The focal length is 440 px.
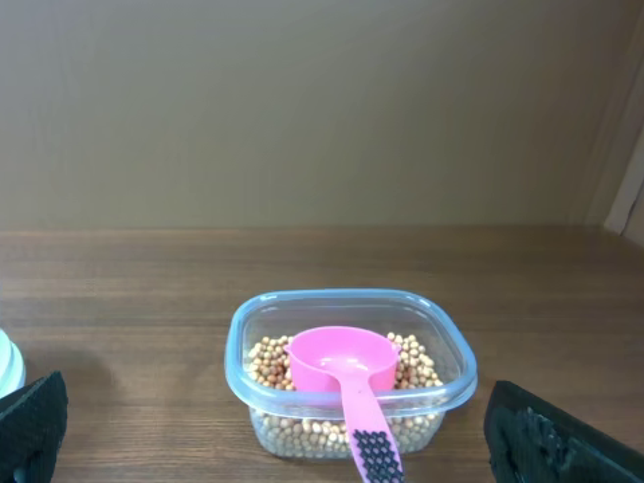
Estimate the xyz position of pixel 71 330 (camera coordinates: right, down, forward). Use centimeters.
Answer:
(-23.7, 8.5, 38.8)

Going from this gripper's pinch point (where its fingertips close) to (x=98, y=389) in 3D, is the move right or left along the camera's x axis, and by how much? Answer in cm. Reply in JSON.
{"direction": "left", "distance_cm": 16.7}

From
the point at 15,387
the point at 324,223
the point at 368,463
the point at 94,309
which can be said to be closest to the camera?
the point at 368,463

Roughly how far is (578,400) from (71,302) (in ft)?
1.551

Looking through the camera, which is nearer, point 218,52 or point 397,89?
point 218,52

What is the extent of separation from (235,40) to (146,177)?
21.3 cm

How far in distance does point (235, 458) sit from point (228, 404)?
0.157ft

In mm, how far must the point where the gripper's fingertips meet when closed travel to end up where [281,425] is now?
195

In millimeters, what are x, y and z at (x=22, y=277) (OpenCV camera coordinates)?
(-345, 41, 465)

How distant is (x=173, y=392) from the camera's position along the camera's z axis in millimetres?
334

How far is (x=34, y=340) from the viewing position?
372mm

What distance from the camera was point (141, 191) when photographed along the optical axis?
0.580 meters

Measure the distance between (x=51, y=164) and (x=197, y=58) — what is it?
242 mm

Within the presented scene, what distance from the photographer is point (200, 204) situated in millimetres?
601

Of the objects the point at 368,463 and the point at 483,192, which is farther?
the point at 483,192

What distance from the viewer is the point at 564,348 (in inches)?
16.71

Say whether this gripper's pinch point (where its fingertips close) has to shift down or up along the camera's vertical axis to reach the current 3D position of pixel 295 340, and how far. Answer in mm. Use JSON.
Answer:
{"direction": "down", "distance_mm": 35}

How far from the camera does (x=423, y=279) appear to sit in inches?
20.50

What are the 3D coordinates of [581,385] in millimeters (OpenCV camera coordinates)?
(212, 119, 379)

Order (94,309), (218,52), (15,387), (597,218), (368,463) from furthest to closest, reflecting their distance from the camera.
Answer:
(597,218), (218,52), (94,309), (15,387), (368,463)

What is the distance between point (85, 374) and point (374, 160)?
1.451 ft

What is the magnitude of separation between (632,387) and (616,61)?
0.440 m

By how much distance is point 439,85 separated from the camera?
1.909ft

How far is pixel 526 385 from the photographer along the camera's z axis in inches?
14.77

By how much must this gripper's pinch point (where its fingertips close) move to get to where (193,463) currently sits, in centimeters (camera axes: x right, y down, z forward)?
(-7.5, 11.3, 18.6)

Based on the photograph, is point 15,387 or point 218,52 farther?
point 218,52

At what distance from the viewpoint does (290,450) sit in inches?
11.07
